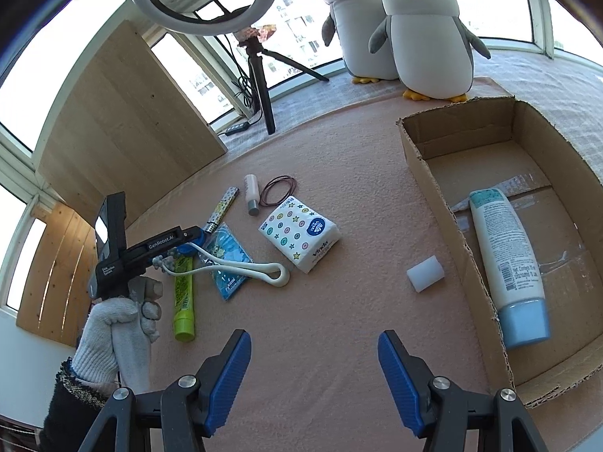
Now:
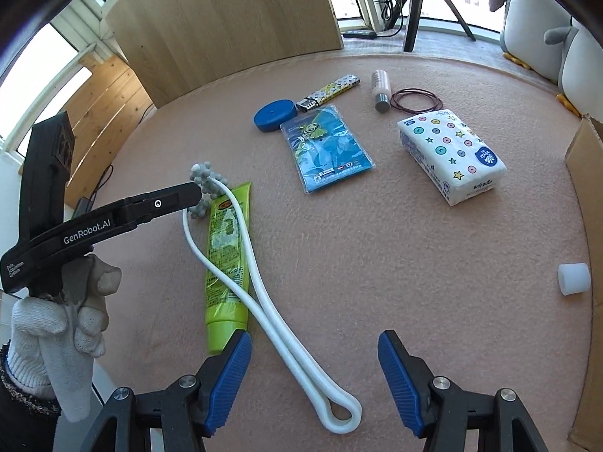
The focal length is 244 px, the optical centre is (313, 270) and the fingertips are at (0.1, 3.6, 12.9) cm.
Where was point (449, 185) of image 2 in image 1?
[295, 264]
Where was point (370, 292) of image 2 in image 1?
[275, 350]
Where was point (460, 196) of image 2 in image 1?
[308, 266]
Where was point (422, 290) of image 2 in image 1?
[302, 338]
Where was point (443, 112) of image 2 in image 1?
[285, 203]
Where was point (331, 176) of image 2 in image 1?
[234, 285]
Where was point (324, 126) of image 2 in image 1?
[222, 245]
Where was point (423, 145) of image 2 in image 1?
[274, 242]
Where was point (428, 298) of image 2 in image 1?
[307, 341]
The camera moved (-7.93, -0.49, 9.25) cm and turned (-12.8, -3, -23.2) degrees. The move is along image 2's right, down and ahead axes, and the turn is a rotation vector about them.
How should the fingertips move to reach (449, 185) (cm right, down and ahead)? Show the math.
Match in image 1: (295, 264)
Lens distortion: too large to triangulate
Depth by eye ≈ 13.2 cm
Right of the camera ≈ 8.7 cm
Down from the camera ≈ -5.5 cm
Offset = (right, down, depth) - fingertips = (8.7, -5.5, 13.2) - (0.1, 3.6, 12.9) = (8.6, -9.1, 0.3) cm
If I closed now, would that point be between the fingertips? no
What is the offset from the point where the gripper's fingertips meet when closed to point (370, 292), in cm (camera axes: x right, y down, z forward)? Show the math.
Match in image 1: (275, 350)
Lens distortion: small
With the camera's turn undone = (275, 350) rotated by (12.8, 3, 23.2) degrees = (272, 276)
Parallax in x = 272 - 370 = -98 px
Pixels from centre = 272 - 313 = -41 px
Depth = (focal length * move right - pixels from centre * move ahead) / parallax = (244 * (-7.93) - (-41) * 9.25) / (-98) = (-1934.92 - (-379.25)) / (-98) = -1555.67 / (-98) = 15.9 cm
Right of the camera = (x - centre x) * depth / focal length = (370 - 313) * 15.9 / 244 = 3.7 cm
Down from the camera = (y - centre y) * depth / focal length = (292 - 270) * 15.9 / 244 = 1.4 cm
Offset = (right, down, depth) - fingertips = (3.7, 1.4, 15.9) - (0.1, 3.6, 12.9) = (3.6, -2.2, 3.0) cm
If I closed now, would that point be between the fingertips? no
